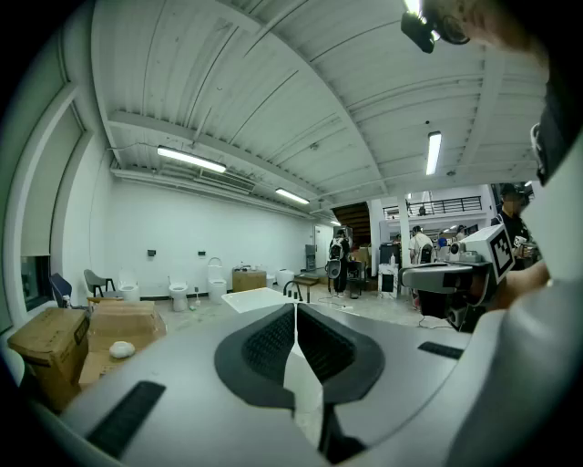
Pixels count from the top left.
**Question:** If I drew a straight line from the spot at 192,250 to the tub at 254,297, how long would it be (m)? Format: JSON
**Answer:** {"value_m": 2.23}

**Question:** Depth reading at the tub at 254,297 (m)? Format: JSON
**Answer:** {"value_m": 1.94}

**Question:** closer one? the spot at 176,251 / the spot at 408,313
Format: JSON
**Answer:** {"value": "spot at 408,313"}

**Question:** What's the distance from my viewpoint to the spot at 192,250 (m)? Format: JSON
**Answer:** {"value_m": 2.94}

